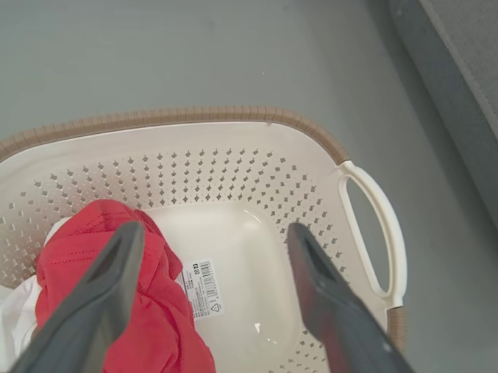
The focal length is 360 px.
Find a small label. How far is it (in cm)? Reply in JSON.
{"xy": [198, 277], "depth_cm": 39.0}
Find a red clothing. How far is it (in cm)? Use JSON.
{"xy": [159, 358], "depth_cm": 26.1}
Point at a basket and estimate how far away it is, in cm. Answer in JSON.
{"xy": [234, 171], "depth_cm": 35.9}
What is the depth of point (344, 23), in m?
0.553
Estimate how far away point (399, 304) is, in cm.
25.6
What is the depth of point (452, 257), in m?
0.451
